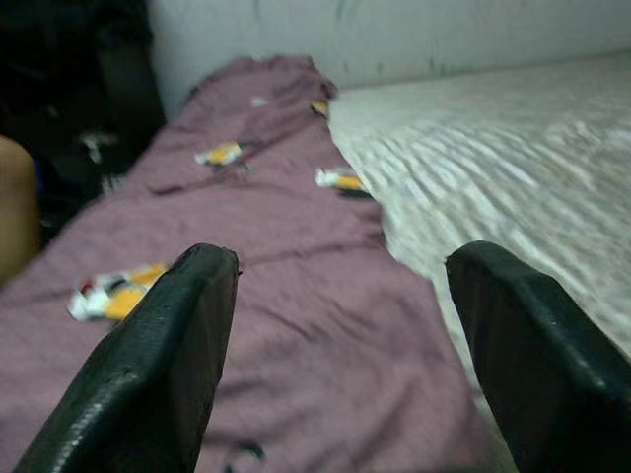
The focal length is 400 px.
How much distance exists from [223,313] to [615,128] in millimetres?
815

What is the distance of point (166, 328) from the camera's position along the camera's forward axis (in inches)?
2.43

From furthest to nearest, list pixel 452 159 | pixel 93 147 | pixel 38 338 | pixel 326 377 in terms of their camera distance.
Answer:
1. pixel 93 147
2. pixel 452 159
3. pixel 38 338
4. pixel 326 377

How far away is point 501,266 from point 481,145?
677 mm

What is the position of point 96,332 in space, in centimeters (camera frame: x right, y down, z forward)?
(-17.9, 8.1, 32.5)

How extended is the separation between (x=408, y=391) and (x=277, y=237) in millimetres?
220

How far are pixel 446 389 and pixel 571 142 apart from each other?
568mm

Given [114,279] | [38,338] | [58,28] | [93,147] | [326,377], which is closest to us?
[326,377]

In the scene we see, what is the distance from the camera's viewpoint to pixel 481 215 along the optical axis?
0.473 m

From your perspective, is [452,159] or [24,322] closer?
[24,322]

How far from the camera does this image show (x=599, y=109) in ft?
2.615

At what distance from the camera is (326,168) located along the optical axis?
62.3cm

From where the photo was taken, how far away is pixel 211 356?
0.080 m

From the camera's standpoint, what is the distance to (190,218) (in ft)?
1.706

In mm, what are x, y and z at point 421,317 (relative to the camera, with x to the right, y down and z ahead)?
(70, 57, 269)

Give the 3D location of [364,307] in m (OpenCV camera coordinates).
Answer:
(0.033, 0.053, 0.281)

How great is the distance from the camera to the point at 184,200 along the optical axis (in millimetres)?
582

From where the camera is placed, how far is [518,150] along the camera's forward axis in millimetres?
646

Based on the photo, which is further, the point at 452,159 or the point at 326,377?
the point at 452,159

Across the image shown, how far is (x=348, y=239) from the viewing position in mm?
393

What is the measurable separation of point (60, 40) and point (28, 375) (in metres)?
0.993

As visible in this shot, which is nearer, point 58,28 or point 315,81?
point 58,28

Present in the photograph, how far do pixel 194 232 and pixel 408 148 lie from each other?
42.8 centimetres
